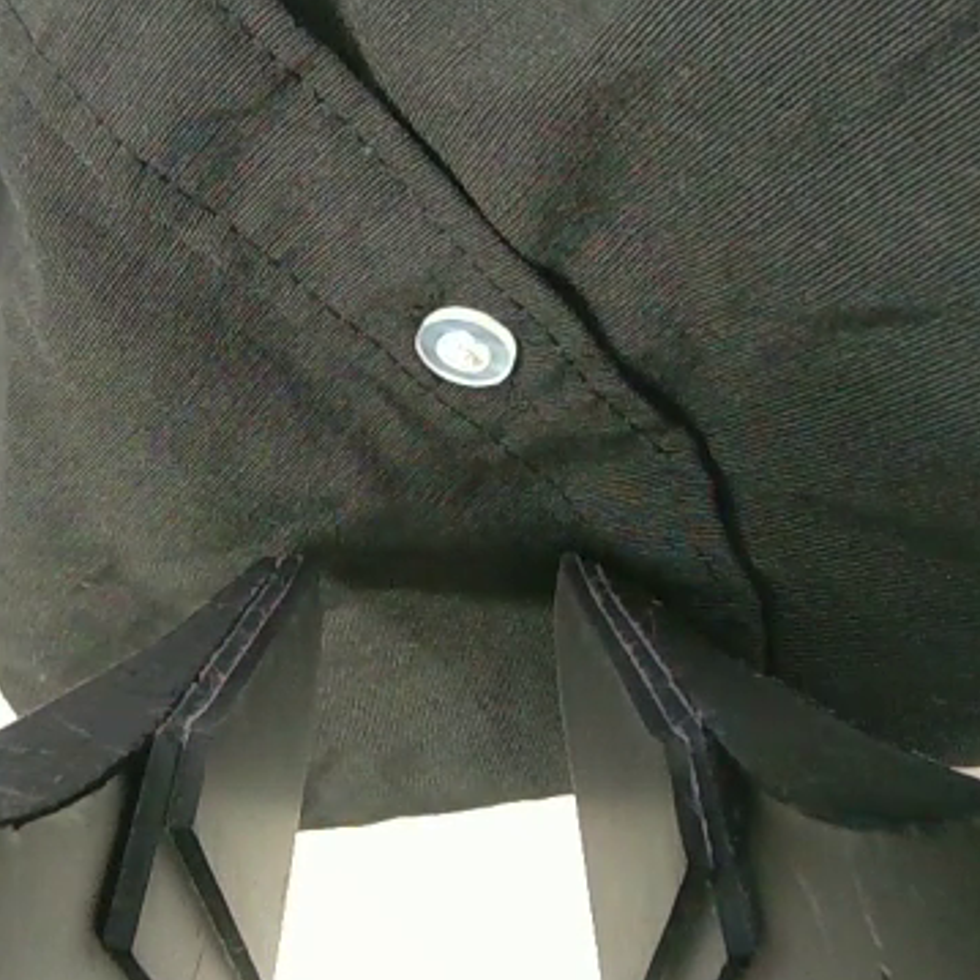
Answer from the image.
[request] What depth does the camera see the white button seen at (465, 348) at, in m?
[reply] It's 0.127 meters away.
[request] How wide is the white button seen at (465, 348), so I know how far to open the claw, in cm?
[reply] About 1.2 centimeters across.
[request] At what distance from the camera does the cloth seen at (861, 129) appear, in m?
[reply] 0.096 meters or so.
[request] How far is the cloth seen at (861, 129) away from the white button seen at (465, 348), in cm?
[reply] Straight line: 5.0 centimeters.
